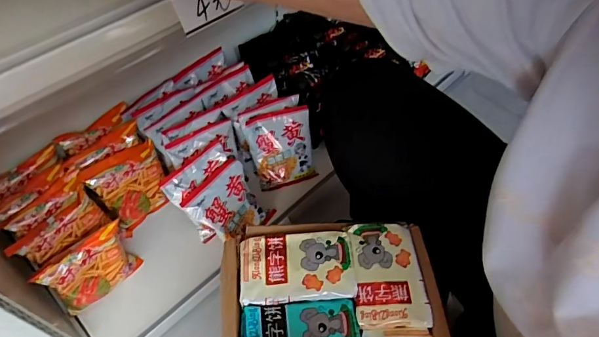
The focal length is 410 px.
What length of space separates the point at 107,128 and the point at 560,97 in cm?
74.7

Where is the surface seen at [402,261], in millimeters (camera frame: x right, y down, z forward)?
(127, 115, 511)

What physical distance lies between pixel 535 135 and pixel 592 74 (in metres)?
0.050

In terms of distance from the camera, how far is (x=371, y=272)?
1.632 feet

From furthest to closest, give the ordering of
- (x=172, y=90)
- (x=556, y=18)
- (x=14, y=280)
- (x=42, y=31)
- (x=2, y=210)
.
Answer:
(x=172, y=90) → (x=2, y=210) → (x=14, y=280) → (x=42, y=31) → (x=556, y=18)

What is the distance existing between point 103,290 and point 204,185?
23.6 centimetres

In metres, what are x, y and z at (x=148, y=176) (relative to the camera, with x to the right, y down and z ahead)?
(-0.279, 0.015, 0.760)

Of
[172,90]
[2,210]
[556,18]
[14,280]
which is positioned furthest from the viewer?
[172,90]

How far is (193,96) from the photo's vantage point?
825 mm

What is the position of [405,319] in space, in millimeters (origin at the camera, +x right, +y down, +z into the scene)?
(121, 173, 472)

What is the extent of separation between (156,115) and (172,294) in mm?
344

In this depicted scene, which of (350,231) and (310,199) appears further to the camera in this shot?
(310,199)

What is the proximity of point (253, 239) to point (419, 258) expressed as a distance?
211 millimetres

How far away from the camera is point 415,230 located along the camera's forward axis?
21.31 inches

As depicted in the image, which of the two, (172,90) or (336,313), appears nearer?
(336,313)

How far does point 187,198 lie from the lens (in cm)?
71.4

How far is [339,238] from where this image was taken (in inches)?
20.45

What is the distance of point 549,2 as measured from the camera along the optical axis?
0.225 m

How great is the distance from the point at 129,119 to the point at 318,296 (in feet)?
1.677

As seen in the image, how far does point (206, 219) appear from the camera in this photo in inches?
27.97

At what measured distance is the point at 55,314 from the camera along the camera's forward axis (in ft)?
2.101

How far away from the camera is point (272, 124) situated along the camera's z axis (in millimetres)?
811
